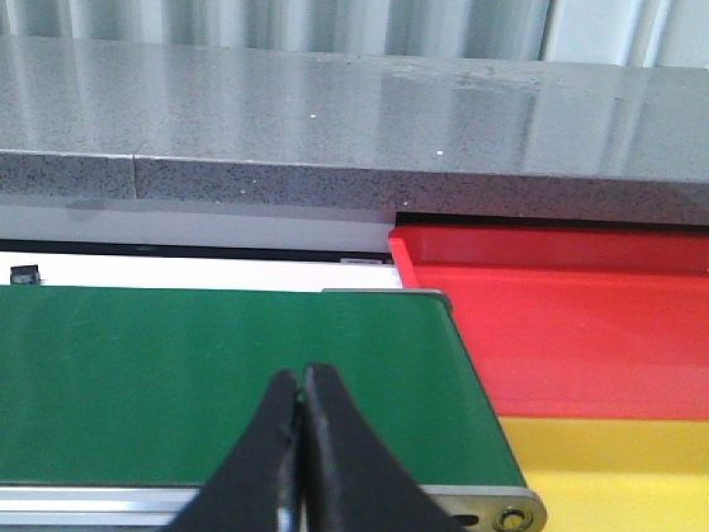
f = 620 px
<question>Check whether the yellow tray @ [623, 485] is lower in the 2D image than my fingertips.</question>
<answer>Yes</answer>
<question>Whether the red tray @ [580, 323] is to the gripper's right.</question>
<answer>Yes</answer>
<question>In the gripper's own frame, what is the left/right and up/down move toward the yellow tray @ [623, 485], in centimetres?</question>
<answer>right by 16.9, down by 16.8</answer>
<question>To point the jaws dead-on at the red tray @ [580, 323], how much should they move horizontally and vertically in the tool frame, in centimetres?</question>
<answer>right by 21.2, down by 15.6</answer>
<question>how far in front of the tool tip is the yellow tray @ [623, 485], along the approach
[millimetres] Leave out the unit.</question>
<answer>175</answer>
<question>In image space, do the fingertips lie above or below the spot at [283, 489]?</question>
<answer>Above</answer>
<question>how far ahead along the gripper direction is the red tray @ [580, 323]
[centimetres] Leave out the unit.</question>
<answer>33.8</answer>
